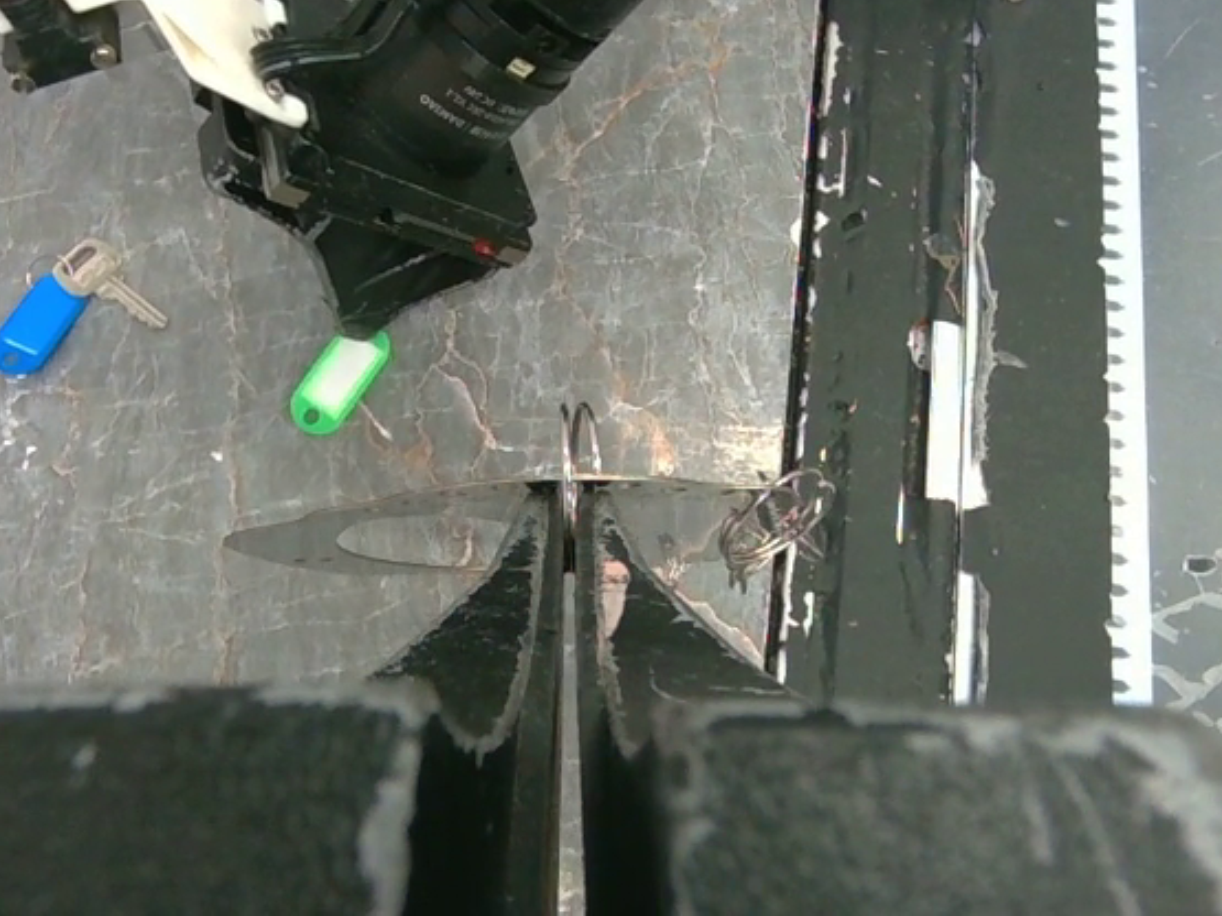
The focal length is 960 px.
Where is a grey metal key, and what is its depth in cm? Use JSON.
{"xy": [91, 265], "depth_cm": 38.4}
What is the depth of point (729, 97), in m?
0.399
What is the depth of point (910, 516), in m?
0.345
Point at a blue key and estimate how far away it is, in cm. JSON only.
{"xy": [40, 322], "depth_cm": 37.1}
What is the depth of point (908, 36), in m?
0.404
